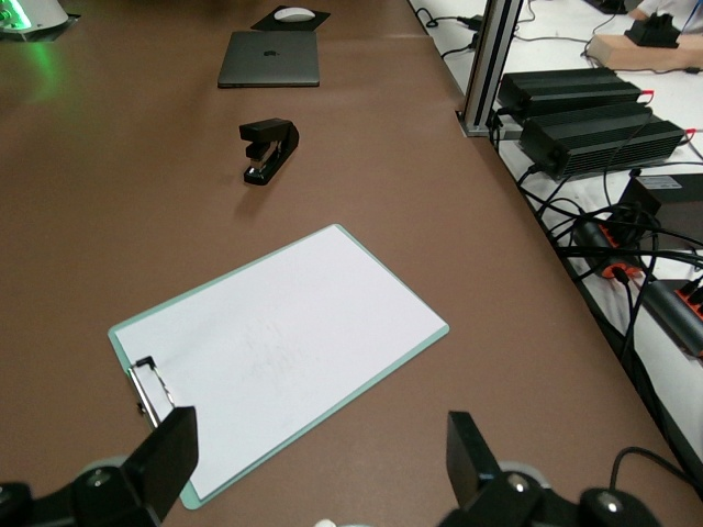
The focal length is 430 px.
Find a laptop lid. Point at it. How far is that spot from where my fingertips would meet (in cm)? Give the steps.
Where the fingertips would meet: at (326, 420), depth ≈ 16.4 cm
Laptop lid: at (259, 57), depth ≈ 96.7 cm
Ahead = object depth − fingertip depth = 96.7 − 16.4 = 80.3 cm
Right of the fingertips ≈ -20.5 cm
Down from the fingertips ≈ -53.6 cm
Distance = √(ahead² + right² + down²) = √(80.3² + (-20.5)² + (-53.6)²) = 98.7 cm
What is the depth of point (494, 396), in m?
0.426
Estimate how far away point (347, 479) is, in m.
0.366
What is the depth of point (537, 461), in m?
0.383
